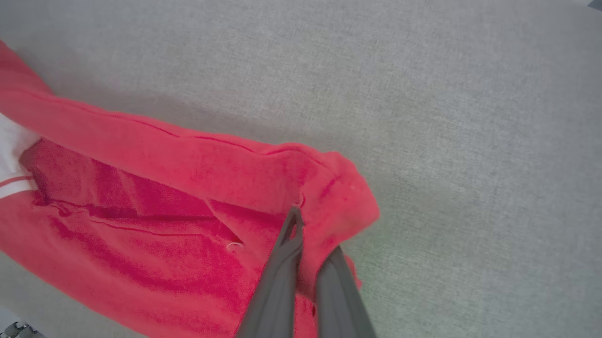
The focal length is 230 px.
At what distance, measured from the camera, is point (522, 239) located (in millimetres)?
167

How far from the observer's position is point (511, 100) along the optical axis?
7.36 inches

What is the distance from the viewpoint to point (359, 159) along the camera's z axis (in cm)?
18.1

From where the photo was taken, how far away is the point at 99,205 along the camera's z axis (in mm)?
185

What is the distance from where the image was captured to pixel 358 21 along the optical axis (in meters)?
0.210

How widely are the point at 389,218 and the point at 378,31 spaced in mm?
165

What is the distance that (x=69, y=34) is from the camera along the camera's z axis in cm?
23.0

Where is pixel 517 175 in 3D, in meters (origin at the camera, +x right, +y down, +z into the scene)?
(0.168, 0.006, 0.175)

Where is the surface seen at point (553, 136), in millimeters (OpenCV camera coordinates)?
(206, -26, 180)

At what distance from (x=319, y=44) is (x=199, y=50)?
0.361 ft

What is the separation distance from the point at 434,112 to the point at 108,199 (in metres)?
0.276

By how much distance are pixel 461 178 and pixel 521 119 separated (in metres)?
0.075

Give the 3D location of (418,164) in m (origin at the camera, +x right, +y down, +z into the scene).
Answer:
(0.091, -0.003, 0.179)

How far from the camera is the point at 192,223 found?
0.565ft

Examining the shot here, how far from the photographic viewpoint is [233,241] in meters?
0.164

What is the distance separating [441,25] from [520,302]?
0.775 feet

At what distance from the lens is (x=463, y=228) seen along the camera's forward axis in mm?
169

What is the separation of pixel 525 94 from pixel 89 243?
37.9 centimetres
